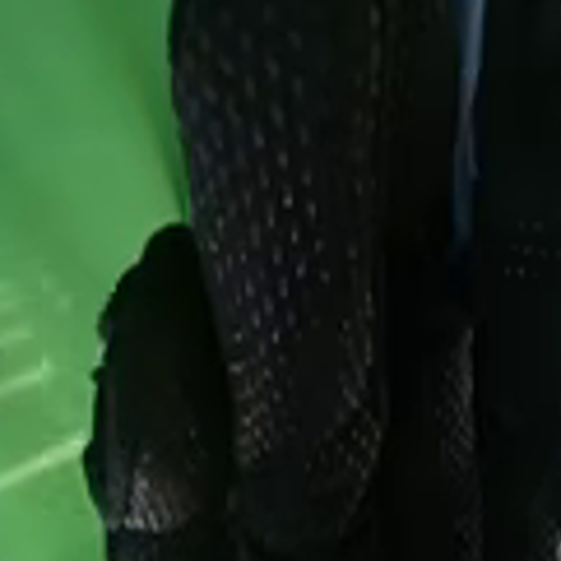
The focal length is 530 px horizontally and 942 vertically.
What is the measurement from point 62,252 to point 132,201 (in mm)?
158

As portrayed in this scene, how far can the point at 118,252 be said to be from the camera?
4.049 ft

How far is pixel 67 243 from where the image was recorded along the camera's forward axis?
1193 millimetres

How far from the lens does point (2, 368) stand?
3.794ft

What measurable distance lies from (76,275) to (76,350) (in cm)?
9.4

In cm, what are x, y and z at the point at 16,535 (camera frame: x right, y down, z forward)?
(-57.2, 31.6, 119.0)

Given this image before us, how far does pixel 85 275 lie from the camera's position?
121.3 cm

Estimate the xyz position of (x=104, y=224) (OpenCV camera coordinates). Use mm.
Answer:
(-384, -66, 1221)

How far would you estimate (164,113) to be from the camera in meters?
1.266

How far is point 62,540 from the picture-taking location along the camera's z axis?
4.049 ft

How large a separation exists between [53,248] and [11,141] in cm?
13.9

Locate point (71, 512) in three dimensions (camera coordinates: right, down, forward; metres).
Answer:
(-0.473, 0.301, 1.239)

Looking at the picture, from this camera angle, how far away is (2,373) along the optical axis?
115.7cm

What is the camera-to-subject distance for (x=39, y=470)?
1.205 metres

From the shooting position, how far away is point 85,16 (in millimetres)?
1182
